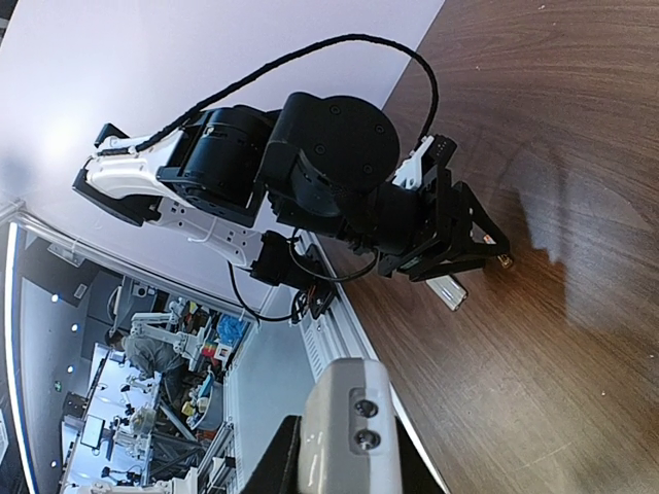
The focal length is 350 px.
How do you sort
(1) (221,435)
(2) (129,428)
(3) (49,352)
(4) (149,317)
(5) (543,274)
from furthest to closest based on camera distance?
(3) (49,352) → (2) (129,428) → (4) (149,317) → (1) (221,435) → (5) (543,274)

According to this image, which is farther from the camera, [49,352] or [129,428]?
[49,352]

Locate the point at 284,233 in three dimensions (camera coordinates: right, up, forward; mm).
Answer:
(-121, 29, 850)

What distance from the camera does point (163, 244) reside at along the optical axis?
0.778 m

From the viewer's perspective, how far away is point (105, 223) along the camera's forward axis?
72.2cm

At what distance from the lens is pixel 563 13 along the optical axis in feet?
1.016

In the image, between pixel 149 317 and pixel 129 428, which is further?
pixel 129 428

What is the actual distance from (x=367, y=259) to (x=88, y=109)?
69.4 centimetres

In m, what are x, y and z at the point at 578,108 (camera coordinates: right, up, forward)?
(0.242, 0.136, 0.270)

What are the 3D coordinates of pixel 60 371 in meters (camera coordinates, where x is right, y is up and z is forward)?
(-3.730, -1.714, 3.515)

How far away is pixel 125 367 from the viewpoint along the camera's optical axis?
3.445 metres

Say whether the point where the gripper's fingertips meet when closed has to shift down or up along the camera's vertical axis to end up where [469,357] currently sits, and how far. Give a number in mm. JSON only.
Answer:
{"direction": "down", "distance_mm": 50}

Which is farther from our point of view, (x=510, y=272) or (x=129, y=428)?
(x=129, y=428)

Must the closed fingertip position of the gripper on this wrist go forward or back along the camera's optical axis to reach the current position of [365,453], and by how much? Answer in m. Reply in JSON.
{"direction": "back", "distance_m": 0.031}

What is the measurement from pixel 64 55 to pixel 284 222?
76.0 cm

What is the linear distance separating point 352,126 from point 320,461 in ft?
0.543

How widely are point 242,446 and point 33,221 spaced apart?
0.755m

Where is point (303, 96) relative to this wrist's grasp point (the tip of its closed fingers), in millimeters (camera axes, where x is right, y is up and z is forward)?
(-19, 137, 89)

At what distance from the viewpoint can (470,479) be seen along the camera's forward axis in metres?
0.233

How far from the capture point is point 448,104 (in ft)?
1.603

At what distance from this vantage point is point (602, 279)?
0.678ft

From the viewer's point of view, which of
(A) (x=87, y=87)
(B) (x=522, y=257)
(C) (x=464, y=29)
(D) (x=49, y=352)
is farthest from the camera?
(D) (x=49, y=352)

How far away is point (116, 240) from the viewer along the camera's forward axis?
74.5 centimetres

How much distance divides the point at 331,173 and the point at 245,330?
2.921ft

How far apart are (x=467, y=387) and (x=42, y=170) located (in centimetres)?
95.0

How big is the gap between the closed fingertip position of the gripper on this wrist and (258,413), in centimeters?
66.4

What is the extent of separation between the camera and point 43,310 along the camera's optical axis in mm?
3392
